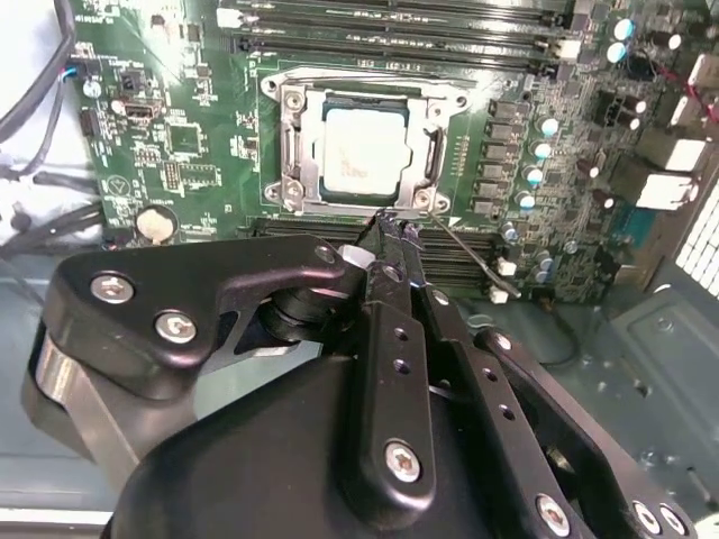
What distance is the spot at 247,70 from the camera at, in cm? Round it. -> around 21 cm
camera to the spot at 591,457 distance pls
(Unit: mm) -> around 89 mm
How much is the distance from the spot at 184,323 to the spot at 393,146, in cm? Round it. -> around 17 cm
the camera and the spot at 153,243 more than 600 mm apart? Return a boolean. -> false
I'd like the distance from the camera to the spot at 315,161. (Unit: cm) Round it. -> around 23 cm
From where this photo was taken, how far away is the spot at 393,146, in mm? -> around 224 mm
